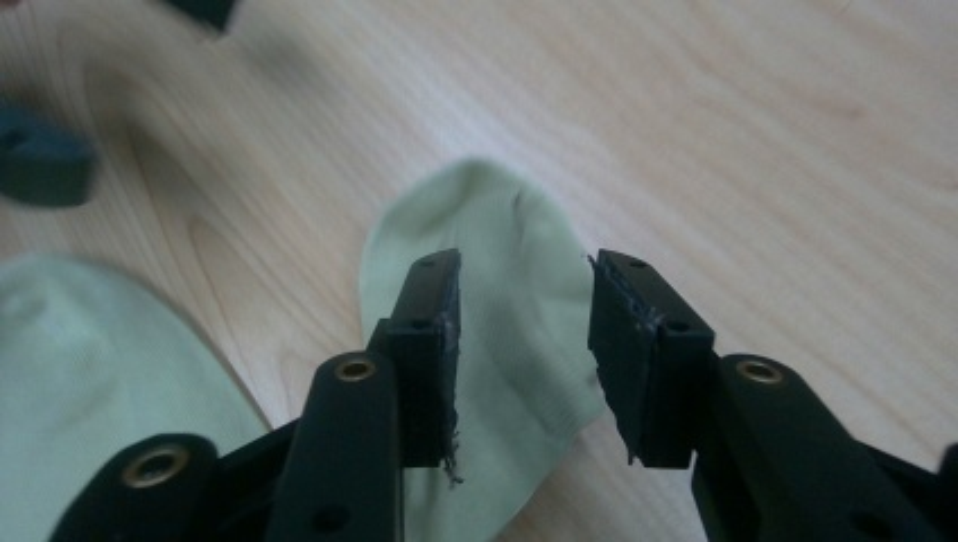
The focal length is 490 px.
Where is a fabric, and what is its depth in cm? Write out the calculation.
Position in the image: (473, 211)
Opposite edges: (450, 169), (520, 506)
Size in the image = √((520 − 450)² + (506 − 169)²) = 344 px
Actual size ≈ 10.8 cm
Distance from the camera = focal length × actual size / size in the image = 490 × 10.8 / 344 = 15.4 cm
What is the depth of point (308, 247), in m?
0.159
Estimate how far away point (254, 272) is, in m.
0.155
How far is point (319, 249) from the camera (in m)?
0.159
